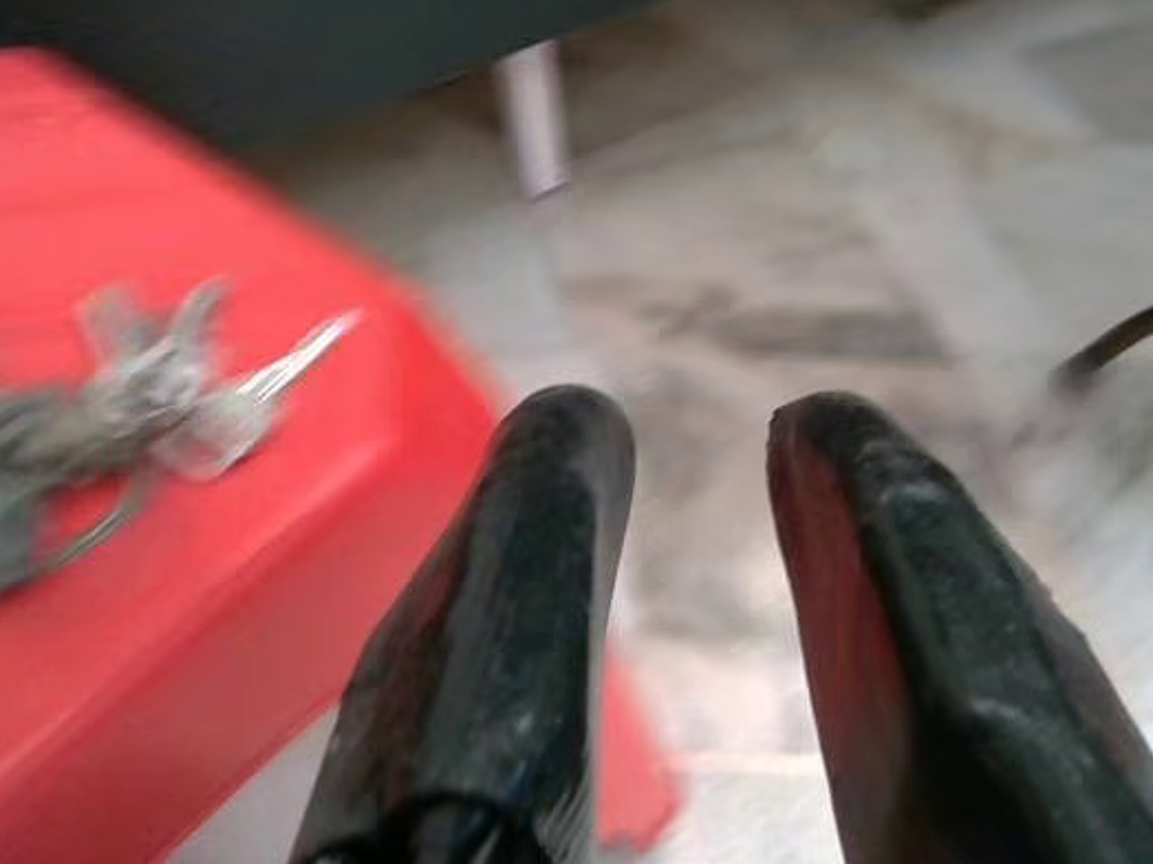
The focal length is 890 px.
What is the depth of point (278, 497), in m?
0.19
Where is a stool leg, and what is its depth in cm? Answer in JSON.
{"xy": [530, 73], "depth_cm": 81.4}
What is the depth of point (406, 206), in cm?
91.5
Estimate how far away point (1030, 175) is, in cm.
91.6
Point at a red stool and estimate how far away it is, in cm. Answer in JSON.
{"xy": [122, 693], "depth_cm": 17.4}
